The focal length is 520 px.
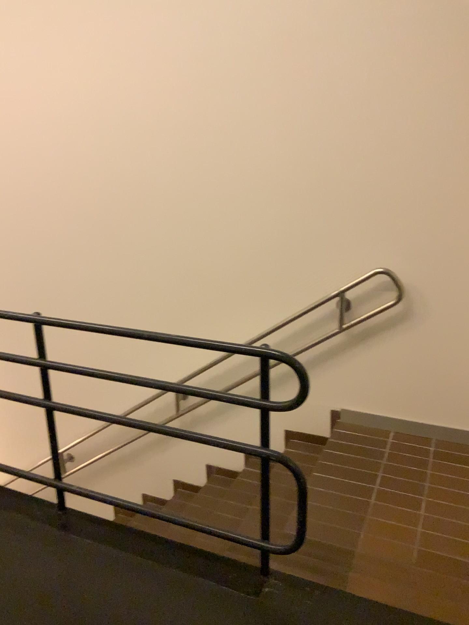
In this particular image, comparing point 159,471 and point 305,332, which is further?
point 159,471

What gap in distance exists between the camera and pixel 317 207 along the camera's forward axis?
8.68ft

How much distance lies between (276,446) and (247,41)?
2.19 metres

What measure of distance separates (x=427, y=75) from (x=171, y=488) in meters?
2.97

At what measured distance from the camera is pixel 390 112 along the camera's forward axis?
7.76 feet

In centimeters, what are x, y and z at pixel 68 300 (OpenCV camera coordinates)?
(-112, -4, 354)

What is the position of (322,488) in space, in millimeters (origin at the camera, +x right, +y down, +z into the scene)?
(405, 831, 2367)

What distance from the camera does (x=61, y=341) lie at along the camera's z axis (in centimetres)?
343

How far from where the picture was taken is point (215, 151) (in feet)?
9.14

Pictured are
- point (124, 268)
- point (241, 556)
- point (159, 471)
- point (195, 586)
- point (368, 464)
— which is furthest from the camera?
point (159, 471)

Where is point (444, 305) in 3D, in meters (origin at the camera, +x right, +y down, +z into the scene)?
(1.02, 0.00, 2.50)

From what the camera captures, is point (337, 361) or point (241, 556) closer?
point (241, 556)

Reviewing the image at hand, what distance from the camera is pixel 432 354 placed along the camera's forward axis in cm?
260

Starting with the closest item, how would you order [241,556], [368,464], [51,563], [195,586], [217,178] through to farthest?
[195,586] < [51,563] < [241,556] < [368,464] < [217,178]

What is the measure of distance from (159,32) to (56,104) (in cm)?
82

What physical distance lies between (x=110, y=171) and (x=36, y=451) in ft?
7.58

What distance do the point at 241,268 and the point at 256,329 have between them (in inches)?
14.3

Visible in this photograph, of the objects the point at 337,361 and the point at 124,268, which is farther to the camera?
the point at 124,268

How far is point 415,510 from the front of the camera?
218 cm

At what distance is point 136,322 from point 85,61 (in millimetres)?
1563

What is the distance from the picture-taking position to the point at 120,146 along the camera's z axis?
9.91 ft

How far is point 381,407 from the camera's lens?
2816mm

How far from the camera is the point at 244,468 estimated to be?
3.16m
